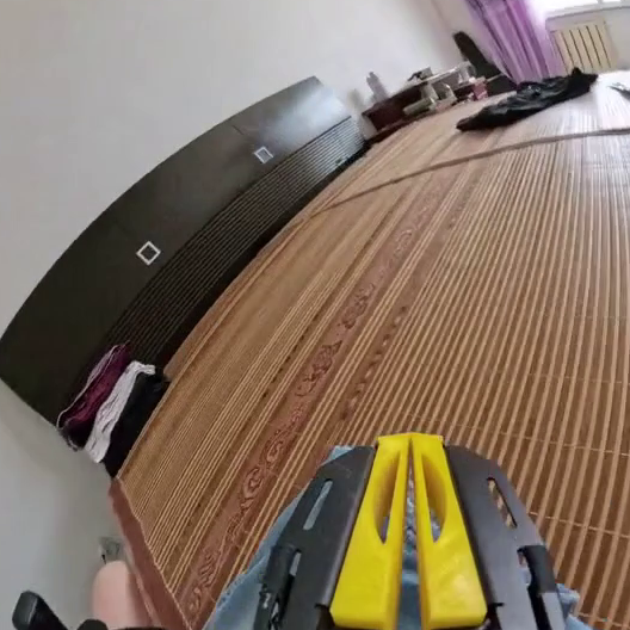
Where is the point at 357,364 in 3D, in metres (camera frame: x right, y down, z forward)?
(0.088, 0.103, 0.707)

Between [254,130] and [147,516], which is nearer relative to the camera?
[147,516]

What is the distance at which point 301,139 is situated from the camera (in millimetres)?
3163

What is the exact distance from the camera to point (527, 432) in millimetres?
352

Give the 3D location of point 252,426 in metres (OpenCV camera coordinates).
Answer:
(-0.166, 0.269, 0.823)

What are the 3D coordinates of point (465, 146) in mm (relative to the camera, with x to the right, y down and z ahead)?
(642, -833, 1420)

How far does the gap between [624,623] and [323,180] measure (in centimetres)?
346.9

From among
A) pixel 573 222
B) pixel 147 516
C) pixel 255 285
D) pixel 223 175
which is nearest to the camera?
pixel 573 222

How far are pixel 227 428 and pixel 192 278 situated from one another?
6.004 ft

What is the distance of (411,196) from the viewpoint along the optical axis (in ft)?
4.223

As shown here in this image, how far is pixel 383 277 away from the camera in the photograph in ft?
3.002

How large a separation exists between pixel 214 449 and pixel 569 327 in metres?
0.892

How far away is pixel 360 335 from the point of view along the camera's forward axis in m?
0.776

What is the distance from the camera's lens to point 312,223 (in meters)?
1.968

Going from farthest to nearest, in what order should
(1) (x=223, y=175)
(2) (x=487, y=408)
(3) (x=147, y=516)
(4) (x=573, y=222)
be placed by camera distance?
1. (1) (x=223, y=175)
2. (3) (x=147, y=516)
3. (4) (x=573, y=222)
4. (2) (x=487, y=408)

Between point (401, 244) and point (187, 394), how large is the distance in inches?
39.15

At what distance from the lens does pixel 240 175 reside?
9.210 ft

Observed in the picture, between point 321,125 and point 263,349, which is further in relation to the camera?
point 321,125

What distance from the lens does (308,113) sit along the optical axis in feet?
10.654

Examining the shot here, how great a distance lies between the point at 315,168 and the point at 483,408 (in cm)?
316.3

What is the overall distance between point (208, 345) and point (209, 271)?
1109 millimetres

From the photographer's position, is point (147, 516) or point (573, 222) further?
point (147, 516)

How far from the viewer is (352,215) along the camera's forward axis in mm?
1572
